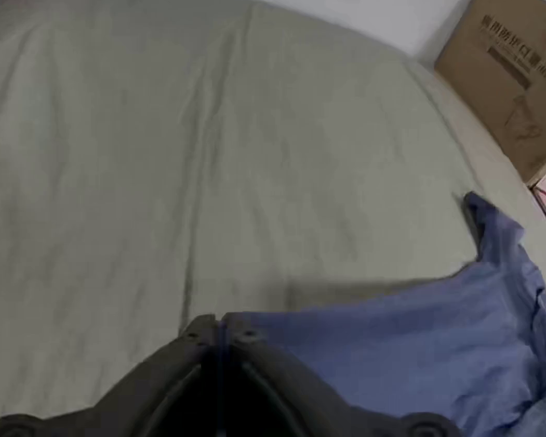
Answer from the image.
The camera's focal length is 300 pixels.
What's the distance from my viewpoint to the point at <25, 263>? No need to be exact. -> 16 centimetres
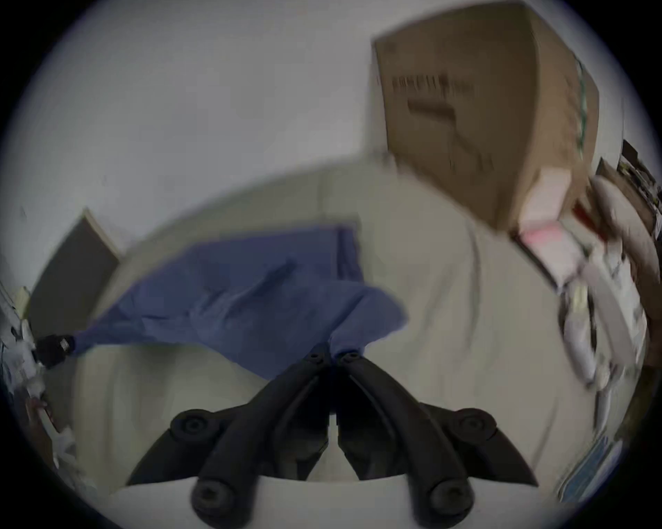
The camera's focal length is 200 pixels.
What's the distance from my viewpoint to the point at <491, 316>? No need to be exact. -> 18 centimetres
